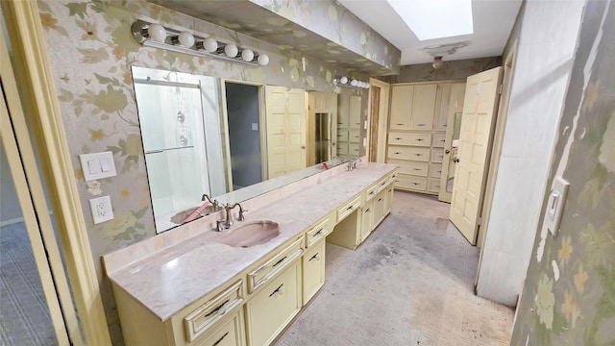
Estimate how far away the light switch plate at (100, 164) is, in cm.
116.3
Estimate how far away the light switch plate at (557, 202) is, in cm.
70.0
